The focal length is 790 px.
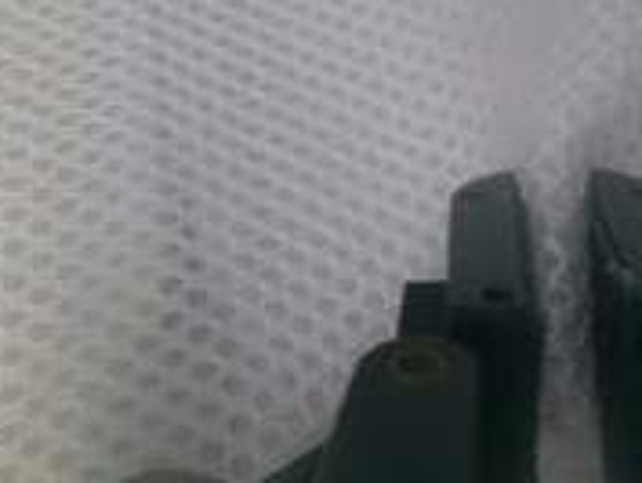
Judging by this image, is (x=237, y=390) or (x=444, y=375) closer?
(x=444, y=375)

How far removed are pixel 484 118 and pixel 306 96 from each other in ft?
0.104

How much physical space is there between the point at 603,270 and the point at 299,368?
0.042 m

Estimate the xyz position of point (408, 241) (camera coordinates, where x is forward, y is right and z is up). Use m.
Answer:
(0.112, 0.013, 0.000)

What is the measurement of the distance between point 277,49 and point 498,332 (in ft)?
0.280

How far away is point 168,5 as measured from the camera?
154mm

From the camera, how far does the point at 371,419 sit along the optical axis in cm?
6.4

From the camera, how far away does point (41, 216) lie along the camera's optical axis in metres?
0.124

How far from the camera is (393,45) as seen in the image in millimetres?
139

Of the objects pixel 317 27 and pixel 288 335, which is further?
pixel 317 27

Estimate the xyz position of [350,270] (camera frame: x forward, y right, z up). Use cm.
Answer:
(11.2, 0.4, -0.4)

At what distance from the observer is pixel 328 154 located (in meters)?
0.126

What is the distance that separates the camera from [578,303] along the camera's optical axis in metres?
0.096

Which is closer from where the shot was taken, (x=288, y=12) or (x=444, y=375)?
(x=444, y=375)

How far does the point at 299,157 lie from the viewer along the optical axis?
12.7cm

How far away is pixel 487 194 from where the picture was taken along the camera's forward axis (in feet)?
0.316

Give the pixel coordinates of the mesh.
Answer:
(168, 121)
